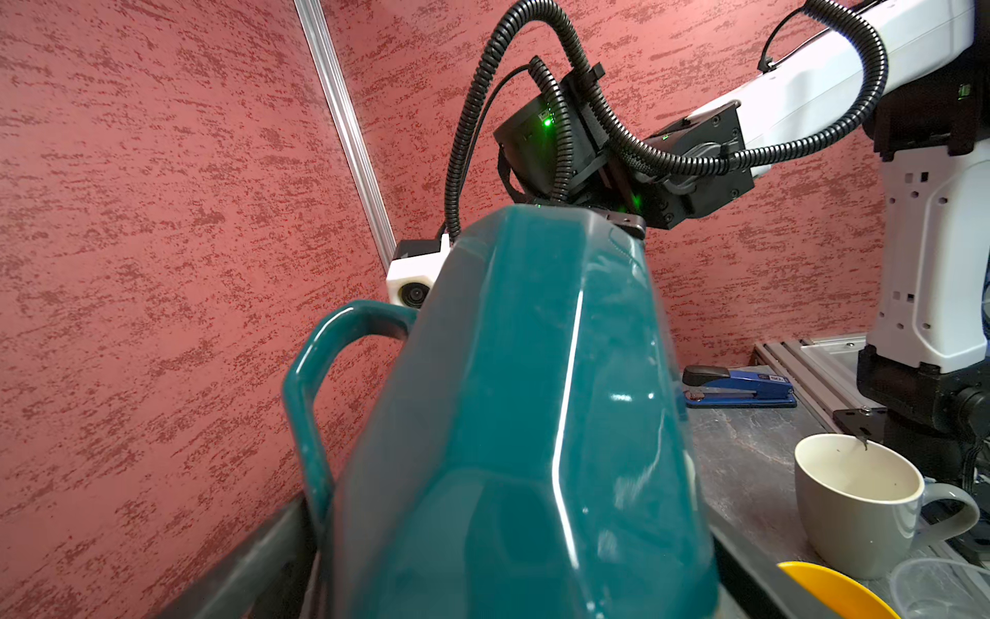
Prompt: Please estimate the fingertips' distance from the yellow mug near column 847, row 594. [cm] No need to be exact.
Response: roughly 33 cm

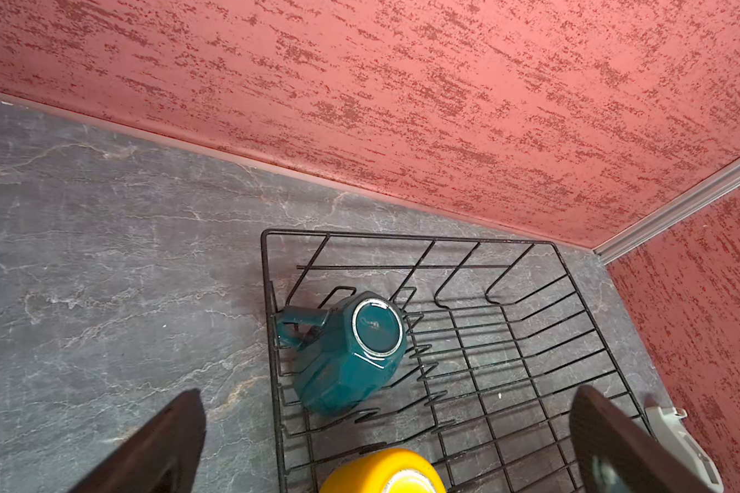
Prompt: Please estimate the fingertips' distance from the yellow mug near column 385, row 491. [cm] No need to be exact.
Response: roughly 22 cm

